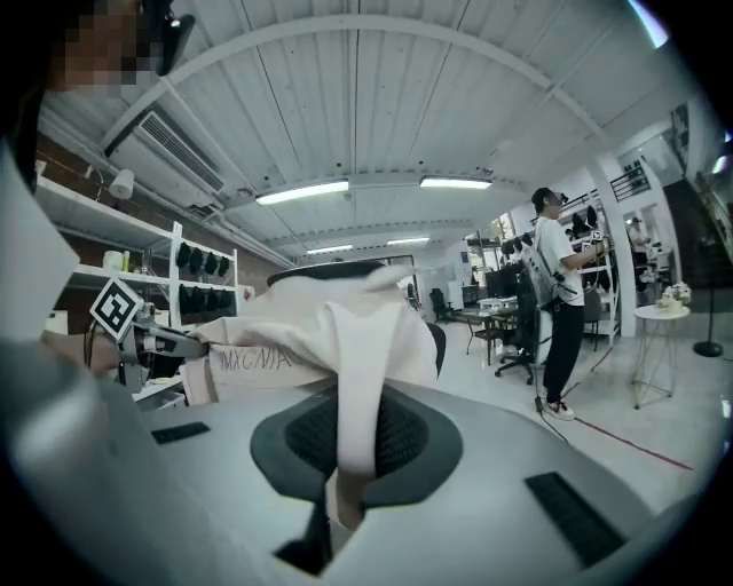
distance pixel (386,129) and pixel (501,208)
(in metres)
approx. 3.69 metres
In terms of distance from the camera, does pixel (267,216) exceed pixel (344,188)? Return a boolean.
true
Quick one: pixel (501,208) or pixel (386,129), which is farther out from the camera?
pixel (501,208)
Less than 5 metres between the lens and pixel (495,174)? Return a boolean.
true
What's the range from the camera to pixel (241,267)? (in metres)
approx. 3.16 metres
Please compute the straight-line distance between pixel (495,174) and pixel (344,188). (in metres)
approx. 2.65 metres
